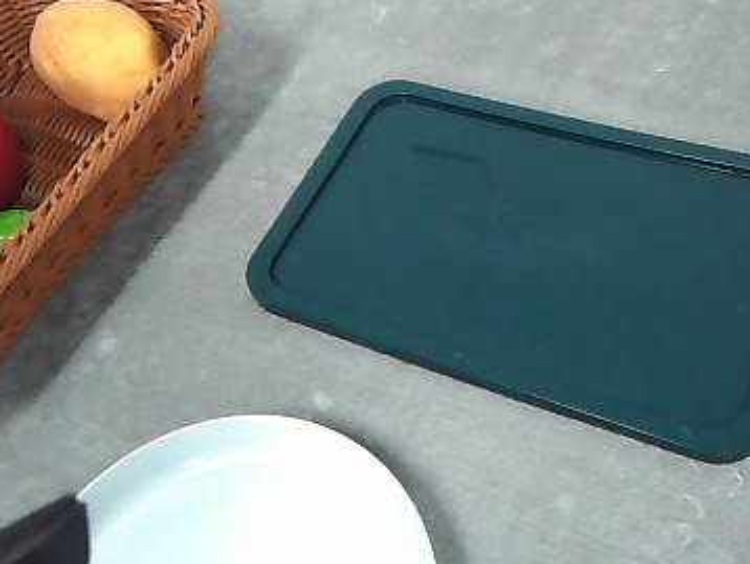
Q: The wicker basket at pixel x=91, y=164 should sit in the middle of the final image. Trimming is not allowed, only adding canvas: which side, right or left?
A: left
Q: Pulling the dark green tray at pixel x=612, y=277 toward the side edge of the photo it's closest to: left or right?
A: right
